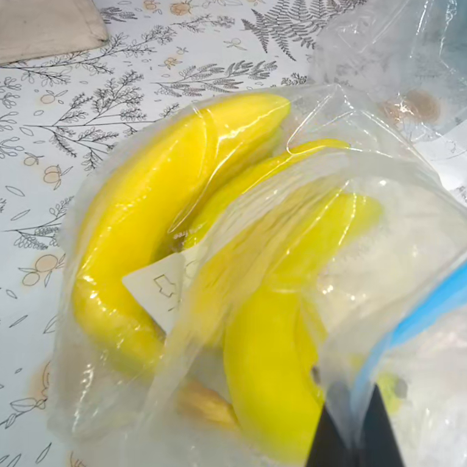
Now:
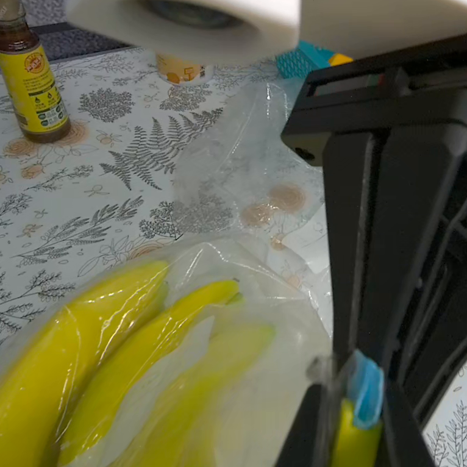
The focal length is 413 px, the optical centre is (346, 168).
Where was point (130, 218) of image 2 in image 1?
[262, 80]
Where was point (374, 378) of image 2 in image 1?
moved
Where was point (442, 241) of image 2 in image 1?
moved
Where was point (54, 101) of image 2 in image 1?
out of view
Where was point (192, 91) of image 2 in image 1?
out of view
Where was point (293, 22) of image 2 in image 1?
moved
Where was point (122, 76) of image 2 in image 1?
out of view
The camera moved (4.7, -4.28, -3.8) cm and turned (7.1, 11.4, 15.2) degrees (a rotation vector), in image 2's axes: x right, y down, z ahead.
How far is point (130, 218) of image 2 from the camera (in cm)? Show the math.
In image 1: (262, 80)
Lens distortion: small, but non-square pixels can throw off triangulation
Depth ≈ 39.6 cm
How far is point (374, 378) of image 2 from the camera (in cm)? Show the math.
In image 1: it moved, so can't triangulate
Depth ≈ 8.6 cm
